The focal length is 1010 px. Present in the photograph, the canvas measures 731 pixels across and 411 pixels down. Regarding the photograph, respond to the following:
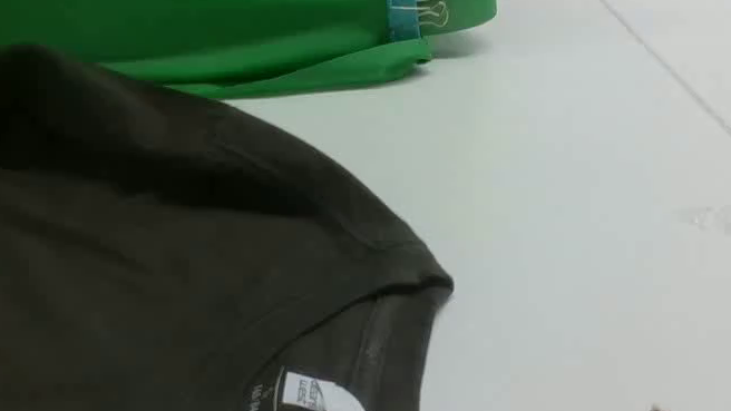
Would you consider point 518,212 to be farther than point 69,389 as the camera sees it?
Yes

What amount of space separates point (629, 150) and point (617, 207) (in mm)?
66

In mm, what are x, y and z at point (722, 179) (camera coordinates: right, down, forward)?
(182, -13, 517)

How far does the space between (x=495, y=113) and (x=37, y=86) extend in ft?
0.846

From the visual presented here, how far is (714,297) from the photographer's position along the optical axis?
1.396 feet

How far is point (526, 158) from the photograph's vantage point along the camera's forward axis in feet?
1.783

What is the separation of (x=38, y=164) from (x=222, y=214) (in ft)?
0.392

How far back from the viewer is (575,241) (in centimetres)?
46.7

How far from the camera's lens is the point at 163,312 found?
0.426 meters

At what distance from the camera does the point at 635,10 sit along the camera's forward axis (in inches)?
29.42

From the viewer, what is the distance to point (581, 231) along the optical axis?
47.5 cm

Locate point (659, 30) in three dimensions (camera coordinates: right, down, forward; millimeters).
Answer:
(206, -122, 712)

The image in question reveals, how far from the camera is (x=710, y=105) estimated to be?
59.7 centimetres

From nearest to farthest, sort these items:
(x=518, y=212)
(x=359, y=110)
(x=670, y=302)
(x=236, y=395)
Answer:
1. (x=236, y=395)
2. (x=670, y=302)
3. (x=518, y=212)
4. (x=359, y=110)

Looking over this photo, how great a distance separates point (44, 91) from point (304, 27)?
176 mm

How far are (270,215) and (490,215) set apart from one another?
4.24 inches

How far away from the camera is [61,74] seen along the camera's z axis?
1.771 feet

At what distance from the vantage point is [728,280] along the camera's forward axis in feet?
1.429

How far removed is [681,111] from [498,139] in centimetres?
11.5

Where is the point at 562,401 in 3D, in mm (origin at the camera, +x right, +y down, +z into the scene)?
(72, 72, 369)

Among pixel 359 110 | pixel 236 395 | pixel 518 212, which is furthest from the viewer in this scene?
pixel 359 110

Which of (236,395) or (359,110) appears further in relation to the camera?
(359,110)

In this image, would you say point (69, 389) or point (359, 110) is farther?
point (359, 110)
